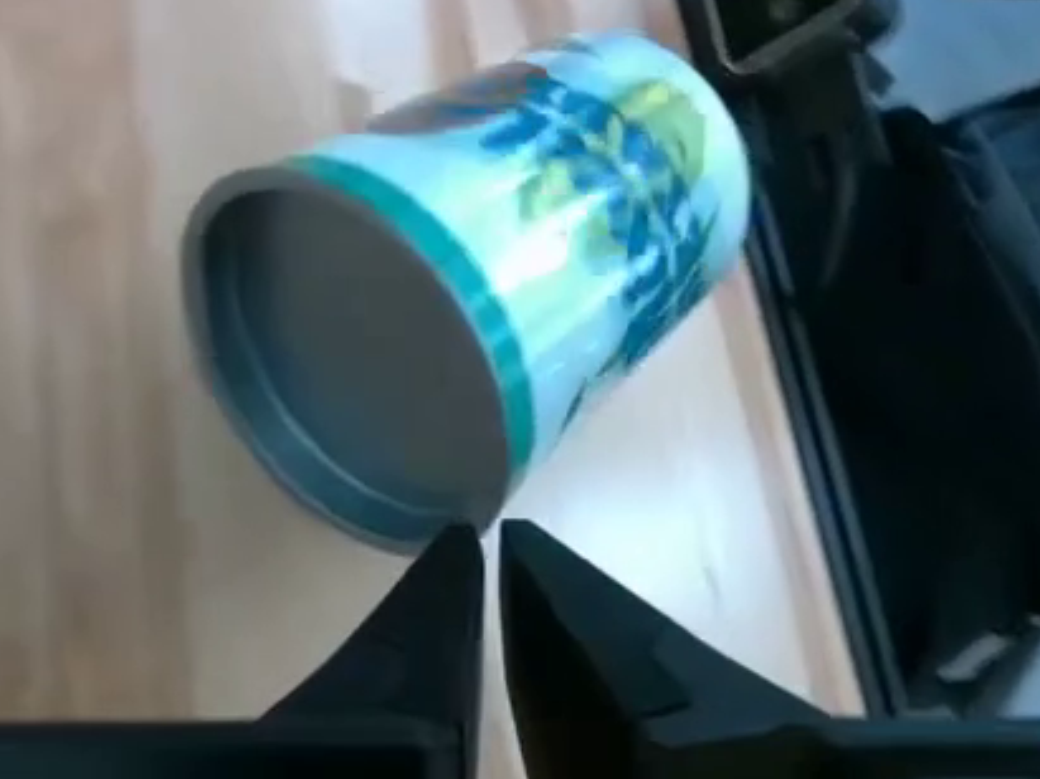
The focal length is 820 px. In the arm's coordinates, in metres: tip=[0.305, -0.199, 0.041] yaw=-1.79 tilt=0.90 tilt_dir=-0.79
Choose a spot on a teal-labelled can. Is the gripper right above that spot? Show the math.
Teal-labelled can: pixel (446, 269)
Going straight down, the gripper lands at: (329, 601)
Error right in the picture ≈ -0.020 m, ignoring height (the point only appears right of the landing spot because of the viewpoint)
Error up in the picture ≈ 0.028 m
Picture right, in the arm's axes = (cos(yaw), sin(yaw)) = (cos(-1.79), sin(-1.79)) = (-0.217, -0.976)
Picture up, in the arm's axes = (-sin(yaw), cos(yaw)) = (0.976, -0.217)
Move = error right · picture right + error up · picture up = -0.020 · (-0.217, -0.976) + 0.028 · (0.976, -0.217) = (0.032, 0.013) m
Goal = tip + move = (0.305, -0.199) + (0.032, 0.013) = (0.337, -0.186) m
Distance to move = √(0.032² + 0.013²) = 0.035 m
Lined up (within 0.02 m)? 0.035 ≥ 0.02, so no
